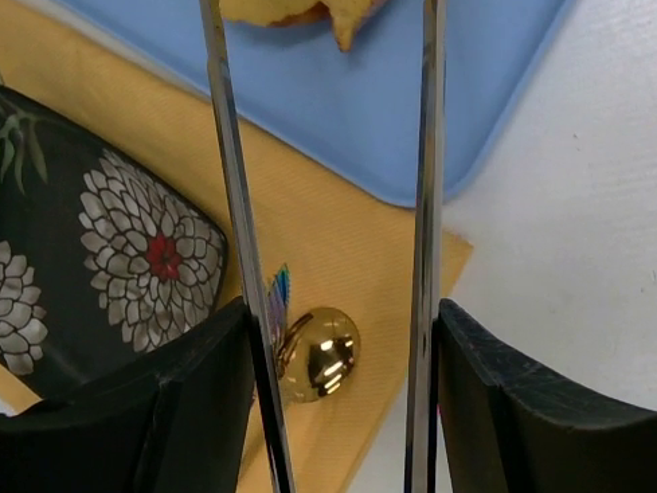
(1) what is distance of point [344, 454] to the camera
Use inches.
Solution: 11.0 inches.
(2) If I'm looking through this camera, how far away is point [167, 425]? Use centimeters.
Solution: 8.4 centimeters.
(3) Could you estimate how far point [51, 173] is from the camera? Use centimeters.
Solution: 33.5 centimeters.
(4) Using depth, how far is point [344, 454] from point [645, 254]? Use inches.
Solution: 7.1 inches.
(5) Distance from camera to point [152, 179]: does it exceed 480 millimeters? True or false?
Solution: False.
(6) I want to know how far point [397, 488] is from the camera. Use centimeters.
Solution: 28.1 centimeters.
